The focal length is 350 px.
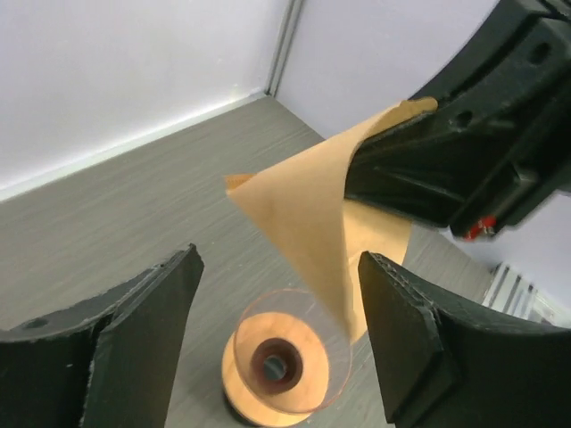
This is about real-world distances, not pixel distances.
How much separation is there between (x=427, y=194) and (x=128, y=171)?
24.32 inches

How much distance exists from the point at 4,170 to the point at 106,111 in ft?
0.62

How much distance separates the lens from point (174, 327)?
12.1 cm

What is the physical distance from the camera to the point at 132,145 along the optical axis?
707mm

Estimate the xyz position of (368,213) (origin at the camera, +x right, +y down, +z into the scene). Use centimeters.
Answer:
(4.6, -0.1, 19.7)

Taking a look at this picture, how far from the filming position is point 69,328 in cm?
6.8

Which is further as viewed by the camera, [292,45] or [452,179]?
[292,45]

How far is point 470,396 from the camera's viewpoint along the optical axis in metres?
0.07

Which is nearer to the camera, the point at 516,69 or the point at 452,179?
the point at 516,69

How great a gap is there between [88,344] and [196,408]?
46.4 centimetres

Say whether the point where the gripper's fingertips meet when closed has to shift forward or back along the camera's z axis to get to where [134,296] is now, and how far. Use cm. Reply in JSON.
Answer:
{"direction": "back", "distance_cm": 5.7}

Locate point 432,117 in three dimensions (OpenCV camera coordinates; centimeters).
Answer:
(6.5, -4.4, 15.5)

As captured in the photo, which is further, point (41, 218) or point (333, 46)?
point (333, 46)

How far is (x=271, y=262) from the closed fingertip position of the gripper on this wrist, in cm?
48.4

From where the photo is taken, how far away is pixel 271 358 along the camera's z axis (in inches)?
15.71

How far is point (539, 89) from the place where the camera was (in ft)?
0.41

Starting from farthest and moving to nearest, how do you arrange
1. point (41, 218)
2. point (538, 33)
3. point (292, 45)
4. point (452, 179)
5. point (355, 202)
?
point (292, 45) > point (41, 218) > point (355, 202) > point (452, 179) > point (538, 33)

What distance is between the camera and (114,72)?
23.37 inches

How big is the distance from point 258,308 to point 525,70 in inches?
13.39

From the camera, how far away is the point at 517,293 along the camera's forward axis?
0.74 meters

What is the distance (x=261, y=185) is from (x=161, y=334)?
0.286 ft

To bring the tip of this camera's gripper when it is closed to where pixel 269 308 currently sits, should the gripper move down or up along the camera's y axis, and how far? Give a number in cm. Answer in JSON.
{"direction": "down", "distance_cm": 8.9}

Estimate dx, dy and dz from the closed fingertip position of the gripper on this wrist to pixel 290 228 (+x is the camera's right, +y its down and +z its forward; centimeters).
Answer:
(0.5, -1.2, 1.5)

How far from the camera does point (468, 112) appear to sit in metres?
0.14

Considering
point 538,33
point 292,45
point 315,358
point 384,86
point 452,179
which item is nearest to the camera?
point 538,33

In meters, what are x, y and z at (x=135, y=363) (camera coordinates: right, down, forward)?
(-0.038, 0.037, 0.088)

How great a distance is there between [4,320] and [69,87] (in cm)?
35.6
